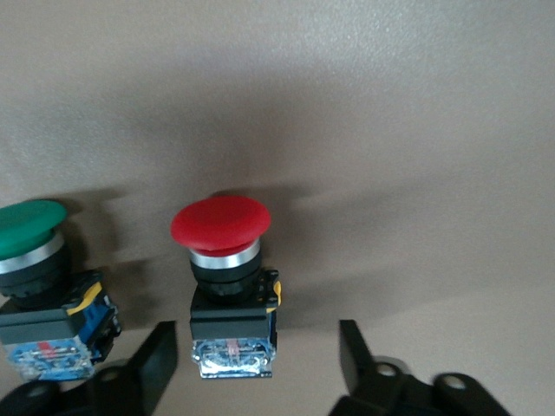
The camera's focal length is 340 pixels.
Operator: To get to the green-capped button, must the red cap at (217, 225) move right or left in the picture?
Robot: left
Operator: Is the red cap at (217, 225) narrow enough for the robot's fingers, which open to 9 centimetres? Reply YES or NO.
Robot: YES
